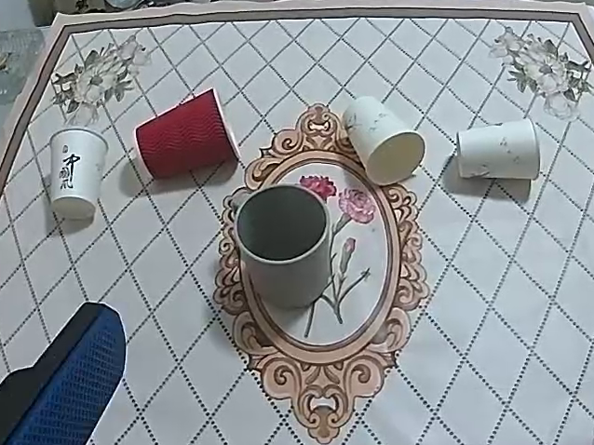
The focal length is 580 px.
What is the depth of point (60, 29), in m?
0.84
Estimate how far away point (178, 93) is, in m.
0.74
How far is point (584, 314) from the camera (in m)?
0.54
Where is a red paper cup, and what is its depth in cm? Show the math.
Pixel: (182, 140)
Edges: (171, 109), (196, 170)
Span in the image = √((196 - 171)² + (170 - 109)²) = 66 px
Real span ≈ 7.4 cm
Distance = focal length · real span / span in the image = 580 · 7.4 / 66 = 65.0 cm
